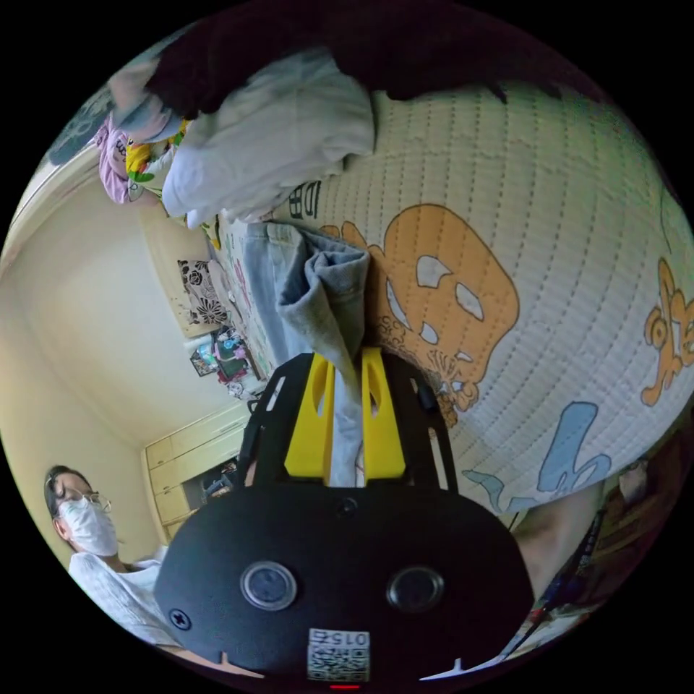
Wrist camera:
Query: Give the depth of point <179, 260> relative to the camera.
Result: About 1.38 meters from the camera.
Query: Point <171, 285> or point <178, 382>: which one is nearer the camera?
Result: Pretty sure it's point <171, 285>.
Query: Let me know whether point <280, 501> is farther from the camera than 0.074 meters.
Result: nope
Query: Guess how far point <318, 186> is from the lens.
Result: Approximately 0.14 meters.
